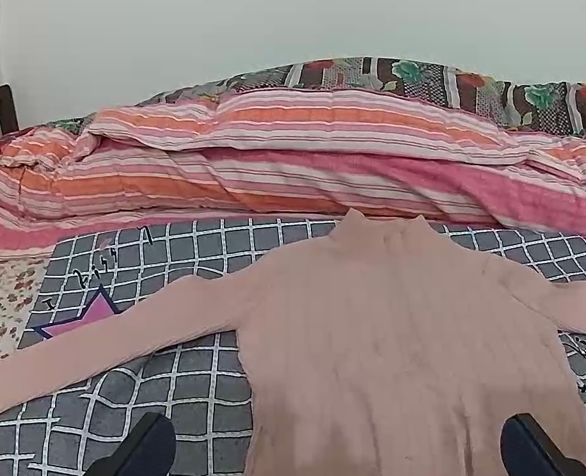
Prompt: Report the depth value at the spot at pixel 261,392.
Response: 13.1 inches.

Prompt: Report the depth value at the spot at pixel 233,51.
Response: 31.7 inches.

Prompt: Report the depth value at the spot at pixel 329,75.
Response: 27.7 inches.

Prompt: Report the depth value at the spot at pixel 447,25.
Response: 27.2 inches.

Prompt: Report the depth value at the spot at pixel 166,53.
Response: 33.0 inches.

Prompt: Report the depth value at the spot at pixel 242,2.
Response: 29.8 inches.

